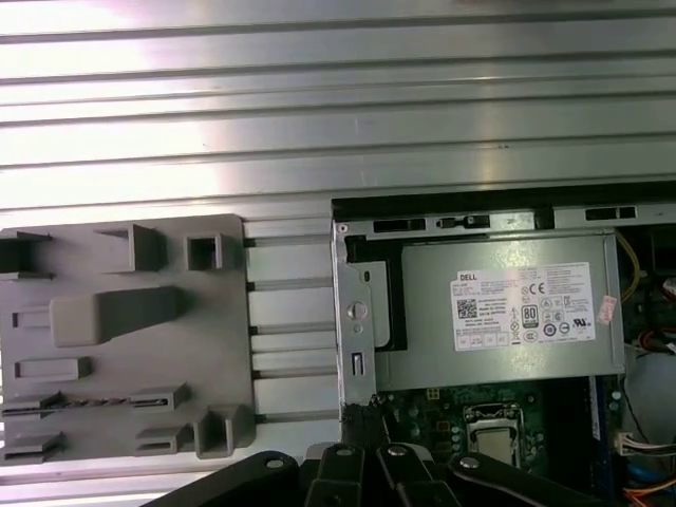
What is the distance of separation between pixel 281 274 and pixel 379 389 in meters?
0.18

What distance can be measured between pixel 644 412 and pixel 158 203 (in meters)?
0.48

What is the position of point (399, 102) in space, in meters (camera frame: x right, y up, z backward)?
(0.058, 0.144, -0.386)

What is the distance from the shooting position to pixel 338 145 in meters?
0.38

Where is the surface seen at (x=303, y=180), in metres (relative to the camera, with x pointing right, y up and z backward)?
(-0.030, 0.072, -0.382)

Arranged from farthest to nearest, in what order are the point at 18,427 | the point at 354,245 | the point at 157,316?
1. the point at 18,427
2. the point at 157,316
3. the point at 354,245

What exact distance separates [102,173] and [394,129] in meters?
0.27

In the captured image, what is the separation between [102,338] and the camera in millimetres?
235

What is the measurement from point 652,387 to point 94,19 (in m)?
0.61

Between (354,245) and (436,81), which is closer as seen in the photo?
(354,245)

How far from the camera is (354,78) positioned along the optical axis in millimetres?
386

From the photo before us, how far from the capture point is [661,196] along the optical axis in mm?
218

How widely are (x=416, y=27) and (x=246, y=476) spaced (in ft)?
1.33

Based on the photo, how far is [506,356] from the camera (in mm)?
224

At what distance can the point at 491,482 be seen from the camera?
0.10 m

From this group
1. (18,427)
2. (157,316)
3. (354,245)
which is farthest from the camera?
(18,427)

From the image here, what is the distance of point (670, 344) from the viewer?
1.011 feet

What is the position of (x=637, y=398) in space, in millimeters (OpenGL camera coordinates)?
(272, -126, -374)

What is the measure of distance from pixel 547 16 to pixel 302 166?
0.896 ft

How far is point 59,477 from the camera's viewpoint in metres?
0.37

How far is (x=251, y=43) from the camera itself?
38.5 centimetres

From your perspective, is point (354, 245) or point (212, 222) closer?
point (354, 245)
